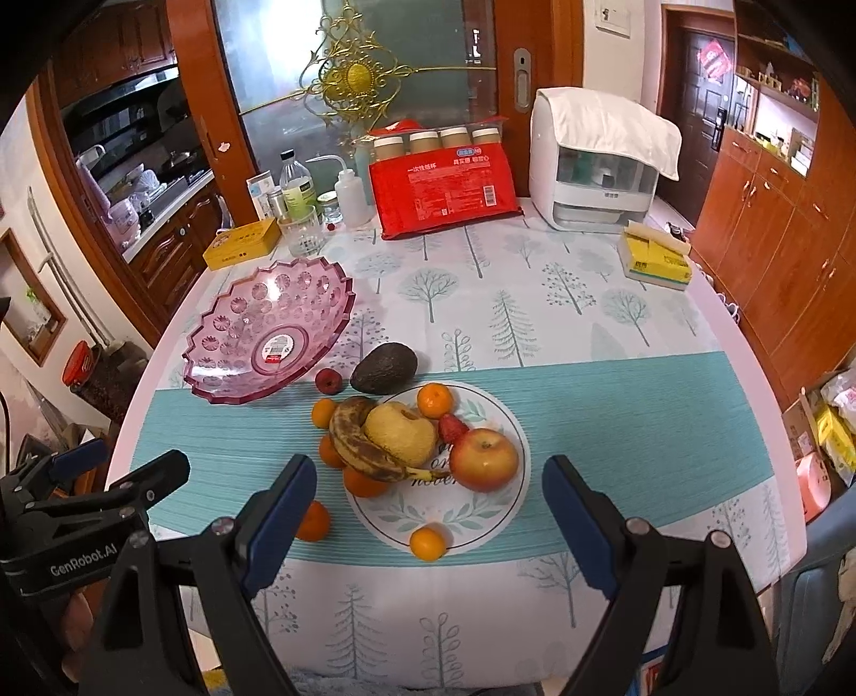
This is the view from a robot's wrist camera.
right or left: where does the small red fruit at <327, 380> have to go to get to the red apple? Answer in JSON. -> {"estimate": "right"}
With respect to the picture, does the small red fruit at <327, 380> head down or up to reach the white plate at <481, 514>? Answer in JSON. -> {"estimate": "down"}
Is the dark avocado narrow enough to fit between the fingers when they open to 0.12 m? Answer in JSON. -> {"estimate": true}
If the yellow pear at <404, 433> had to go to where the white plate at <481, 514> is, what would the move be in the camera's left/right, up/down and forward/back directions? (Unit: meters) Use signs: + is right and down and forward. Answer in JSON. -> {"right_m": 0.076, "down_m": 0.086, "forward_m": 0.005}
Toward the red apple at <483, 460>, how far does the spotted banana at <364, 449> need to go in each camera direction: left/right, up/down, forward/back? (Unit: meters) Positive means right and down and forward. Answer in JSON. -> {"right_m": 0.107, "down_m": 0.010, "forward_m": 0.003}
